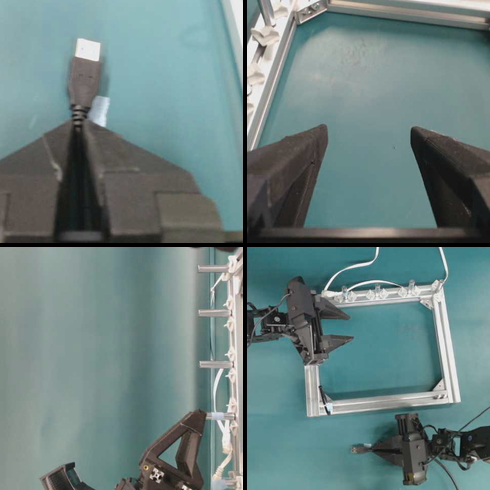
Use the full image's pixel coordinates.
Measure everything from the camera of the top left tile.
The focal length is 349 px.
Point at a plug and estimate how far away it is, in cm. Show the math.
Position in the image: (85, 74)
Opposite edges: (69, 80), (98, 85)
Size in pixels = √((98 - 69)² + (85 - 80)²) = 29 px
True size ≈ 1.4 cm
Distance = focal length × true size / size in pixels = 349 × 1.4 / 29 = 16.8 cm
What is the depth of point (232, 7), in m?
0.179
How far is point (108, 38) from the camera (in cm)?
17.0
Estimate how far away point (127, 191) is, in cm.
7.5
